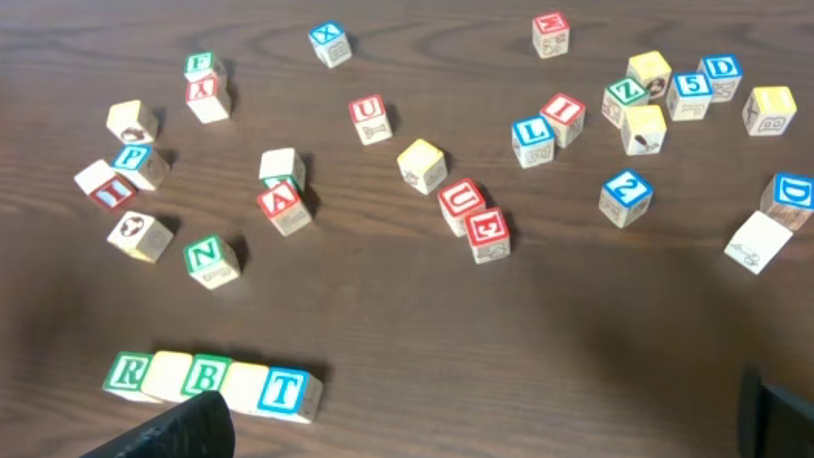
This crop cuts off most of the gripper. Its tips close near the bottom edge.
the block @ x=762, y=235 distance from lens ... 37 cm
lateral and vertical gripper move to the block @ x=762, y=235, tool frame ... 21 cm right, 7 cm down
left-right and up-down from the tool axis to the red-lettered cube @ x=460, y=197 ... 2 cm left, 6 cm down
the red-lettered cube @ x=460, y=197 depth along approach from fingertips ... 32 cm
